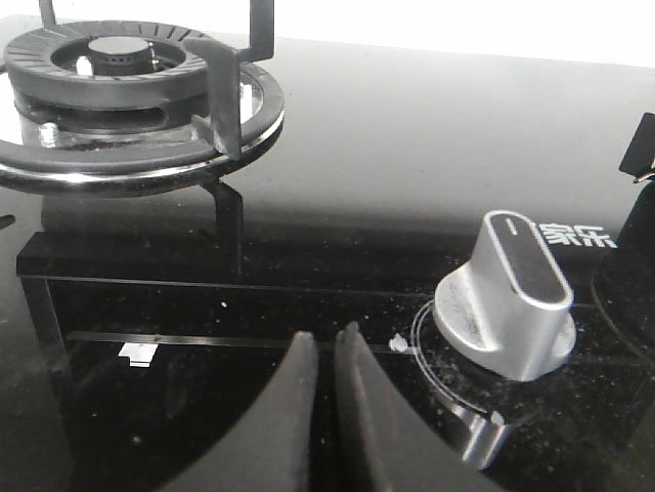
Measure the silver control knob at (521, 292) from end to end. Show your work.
Real size ≈ 3.8 cm
Edges: (475, 362), (549, 252)
Size in pixels = √((549 − 475)² + (362 − 252)²) = 133 px
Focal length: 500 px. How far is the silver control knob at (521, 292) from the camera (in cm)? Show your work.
Distance = focal length × real size ÷ size in pixels = 500 × 3.8 ÷ 133 = 14.3 cm
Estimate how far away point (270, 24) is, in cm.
33.4
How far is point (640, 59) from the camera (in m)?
0.569
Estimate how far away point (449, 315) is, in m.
0.154
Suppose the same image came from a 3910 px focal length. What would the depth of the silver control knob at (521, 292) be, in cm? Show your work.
Distance = focal length × real size ÷ size in pixels = 3910 × 3.8 ÷ 133 = 111.7 cm
